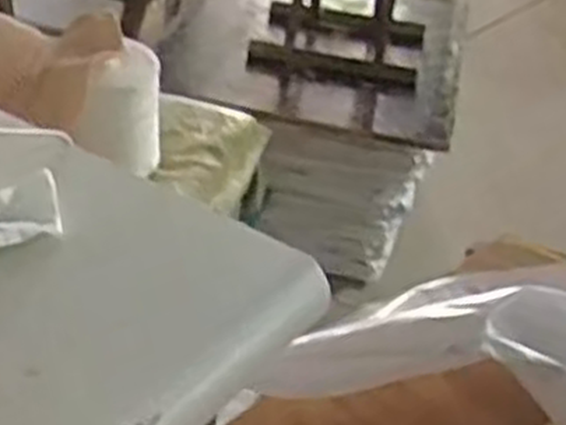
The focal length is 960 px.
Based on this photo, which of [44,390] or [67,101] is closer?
[44,390]

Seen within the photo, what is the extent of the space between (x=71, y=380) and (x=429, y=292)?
584 millimetres

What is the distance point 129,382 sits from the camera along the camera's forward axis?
0.538 metres

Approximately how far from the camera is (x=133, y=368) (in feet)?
1.791

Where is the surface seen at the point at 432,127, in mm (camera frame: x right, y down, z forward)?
(267, -153, 1780)

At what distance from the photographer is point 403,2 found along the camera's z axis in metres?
2.581

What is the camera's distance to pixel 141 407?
529 millimetres

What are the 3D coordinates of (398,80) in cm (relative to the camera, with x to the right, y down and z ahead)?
(21.2, -24.4, 181.5)

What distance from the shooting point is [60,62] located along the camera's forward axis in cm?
117.9

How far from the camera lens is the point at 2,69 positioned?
1.193m

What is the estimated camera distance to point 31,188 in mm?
677

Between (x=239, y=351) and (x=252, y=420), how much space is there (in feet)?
0.846

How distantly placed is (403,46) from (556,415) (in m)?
1.236

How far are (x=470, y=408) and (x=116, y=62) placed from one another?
0.615m

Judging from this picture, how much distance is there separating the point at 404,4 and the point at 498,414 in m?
1.878

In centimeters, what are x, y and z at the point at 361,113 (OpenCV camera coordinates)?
(14.7, -18.7, 185.7)

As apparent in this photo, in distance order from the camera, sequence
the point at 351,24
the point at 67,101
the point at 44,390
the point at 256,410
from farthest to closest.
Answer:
the point at 351,24 > the point at 67,101 > the point at 256,410 > the point at 44,390

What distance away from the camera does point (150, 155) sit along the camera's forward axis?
1.274 meters

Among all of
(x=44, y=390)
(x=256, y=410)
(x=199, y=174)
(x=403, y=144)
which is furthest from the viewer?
(x=403, y=144)

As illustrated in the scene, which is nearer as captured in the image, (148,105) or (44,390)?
(44,390)

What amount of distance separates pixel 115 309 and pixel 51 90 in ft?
2.083

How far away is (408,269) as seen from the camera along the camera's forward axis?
1958mm

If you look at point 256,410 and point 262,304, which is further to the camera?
point 256,410
